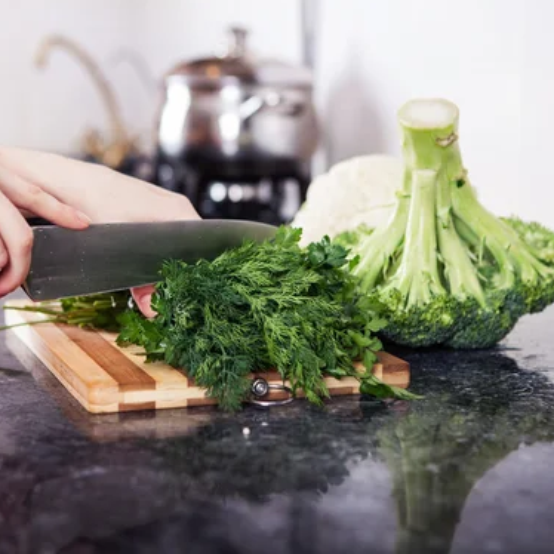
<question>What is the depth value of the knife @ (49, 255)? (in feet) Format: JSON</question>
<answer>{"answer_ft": 3.5}</answer>
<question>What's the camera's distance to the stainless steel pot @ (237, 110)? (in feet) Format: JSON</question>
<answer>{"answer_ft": 6.1}</answer>
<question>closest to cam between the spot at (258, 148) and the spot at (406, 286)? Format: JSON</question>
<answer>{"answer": "spot at (406, 286)"}</answer>
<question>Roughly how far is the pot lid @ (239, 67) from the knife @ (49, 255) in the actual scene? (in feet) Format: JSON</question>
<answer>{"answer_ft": 2.8}</answer>
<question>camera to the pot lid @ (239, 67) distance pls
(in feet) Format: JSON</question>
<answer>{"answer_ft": 6.1}</answer>
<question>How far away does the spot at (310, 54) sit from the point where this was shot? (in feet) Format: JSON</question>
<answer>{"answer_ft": 6.7}</answer>
